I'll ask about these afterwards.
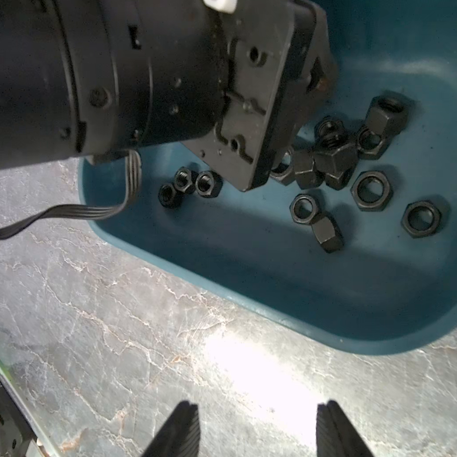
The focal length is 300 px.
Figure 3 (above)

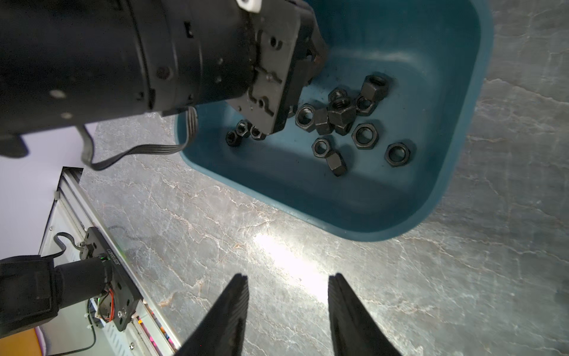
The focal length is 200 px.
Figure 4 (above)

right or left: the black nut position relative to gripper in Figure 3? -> Right.
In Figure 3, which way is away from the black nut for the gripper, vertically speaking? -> Down.
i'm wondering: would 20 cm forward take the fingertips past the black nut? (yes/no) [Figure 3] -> Yes.
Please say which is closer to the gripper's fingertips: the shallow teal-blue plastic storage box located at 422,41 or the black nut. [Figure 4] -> The black nut.
